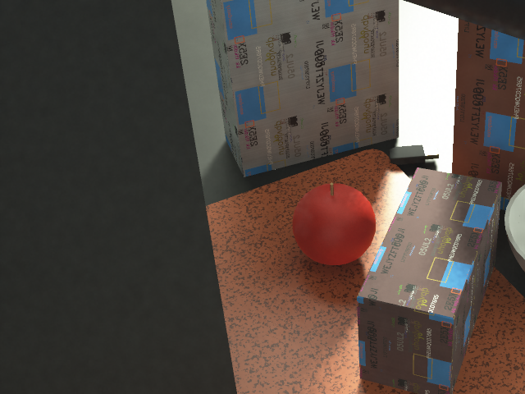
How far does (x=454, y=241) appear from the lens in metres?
0.619

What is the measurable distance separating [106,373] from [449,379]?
0.214 metres

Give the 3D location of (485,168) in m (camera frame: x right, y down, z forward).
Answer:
(0.174, -0.022, 0.743)

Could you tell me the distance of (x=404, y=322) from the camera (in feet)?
1.925

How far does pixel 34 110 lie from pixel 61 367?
0.570ft

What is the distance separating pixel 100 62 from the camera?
0.444 metres

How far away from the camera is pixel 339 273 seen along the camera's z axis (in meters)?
0.718

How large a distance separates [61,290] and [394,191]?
0.351m

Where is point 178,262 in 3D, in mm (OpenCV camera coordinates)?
(-47, 36, 532)

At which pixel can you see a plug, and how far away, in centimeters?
(412, 154), 81.0 centimeters

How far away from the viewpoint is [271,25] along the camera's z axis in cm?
74.2

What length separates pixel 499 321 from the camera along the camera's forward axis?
2.189 ft

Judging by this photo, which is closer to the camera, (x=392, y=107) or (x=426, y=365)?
(x=426, y=365)

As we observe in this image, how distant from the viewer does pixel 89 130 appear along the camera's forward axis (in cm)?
46.3

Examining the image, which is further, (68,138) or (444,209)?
(444,209)

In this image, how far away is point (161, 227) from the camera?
513mm

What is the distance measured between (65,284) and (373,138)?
0.395 m

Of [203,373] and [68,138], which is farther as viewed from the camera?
[203,373]
